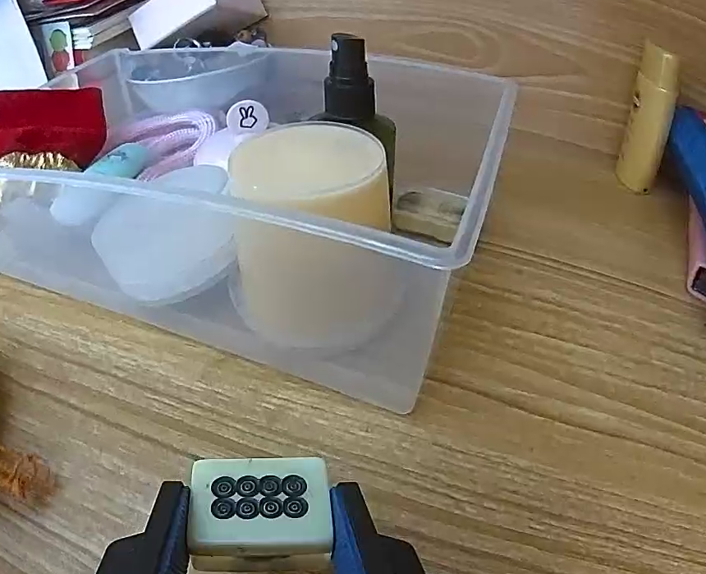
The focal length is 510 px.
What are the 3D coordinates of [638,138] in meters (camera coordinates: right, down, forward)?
(0.191, -0.104, 0.288)

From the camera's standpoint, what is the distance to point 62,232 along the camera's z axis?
178 mm

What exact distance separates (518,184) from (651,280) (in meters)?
0.10

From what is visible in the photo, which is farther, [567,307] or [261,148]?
[567,307]

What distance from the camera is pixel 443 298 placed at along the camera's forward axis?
132 millimetres

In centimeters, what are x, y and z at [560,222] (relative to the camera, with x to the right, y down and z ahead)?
(11.9, -4.0, 27.3)

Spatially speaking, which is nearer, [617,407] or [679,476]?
[679,476]

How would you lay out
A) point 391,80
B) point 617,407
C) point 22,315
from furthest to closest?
point 391,80, point 22,315, point 617,407

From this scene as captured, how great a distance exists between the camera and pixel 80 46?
0.968 feet

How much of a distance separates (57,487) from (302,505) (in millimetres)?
98

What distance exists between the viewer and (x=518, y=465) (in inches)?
6.27

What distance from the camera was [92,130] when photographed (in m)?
0.24

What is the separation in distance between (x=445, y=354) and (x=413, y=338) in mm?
54

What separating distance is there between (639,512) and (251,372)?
0.15m

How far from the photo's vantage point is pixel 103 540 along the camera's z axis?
0.13 metres

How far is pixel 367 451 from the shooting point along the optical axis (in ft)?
0.53

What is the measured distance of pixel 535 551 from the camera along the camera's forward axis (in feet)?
0.44

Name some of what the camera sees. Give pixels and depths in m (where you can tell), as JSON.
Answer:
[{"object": "clear bin", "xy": [460, 253]}, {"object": "mahjong tile", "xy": [259, 515], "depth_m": 0.105}]
